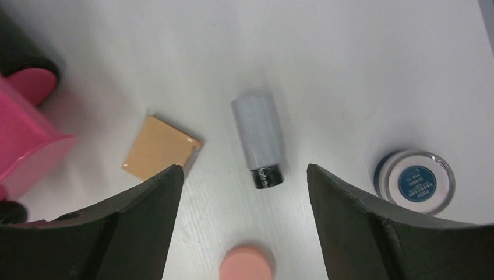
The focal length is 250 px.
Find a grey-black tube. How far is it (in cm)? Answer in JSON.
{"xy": [260, 137], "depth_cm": 24.2}
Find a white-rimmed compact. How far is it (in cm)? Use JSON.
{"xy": [416, 181], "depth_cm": 23.5}
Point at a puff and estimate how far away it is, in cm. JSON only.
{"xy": [247, 263], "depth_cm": 25.9}
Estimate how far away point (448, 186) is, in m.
0.231
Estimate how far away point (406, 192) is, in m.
0.236
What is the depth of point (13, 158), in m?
0.183
